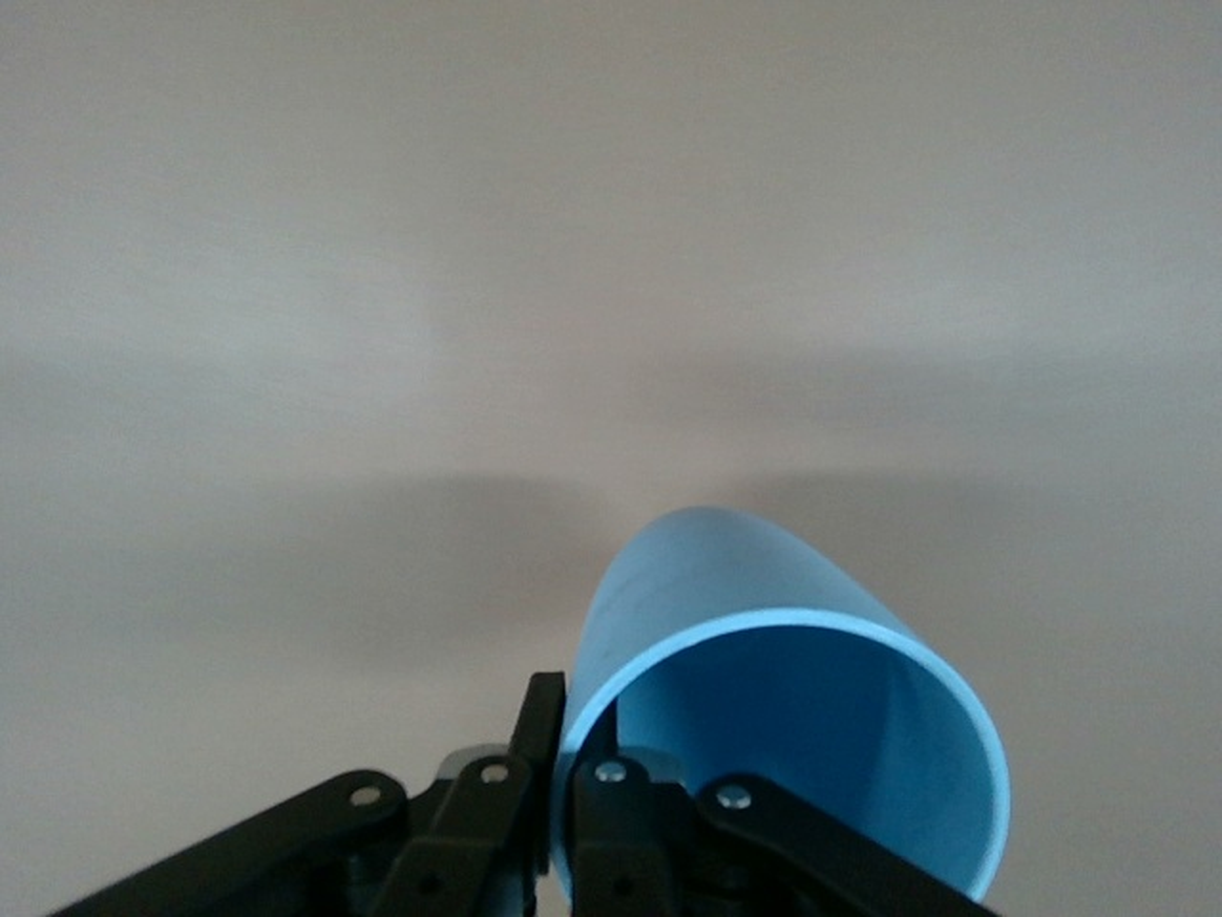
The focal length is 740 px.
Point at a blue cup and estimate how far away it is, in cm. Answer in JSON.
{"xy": [739, 650], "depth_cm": 23.6}
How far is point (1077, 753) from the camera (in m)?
0.33
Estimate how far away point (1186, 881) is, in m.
0.34
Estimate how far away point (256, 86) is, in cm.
27.7
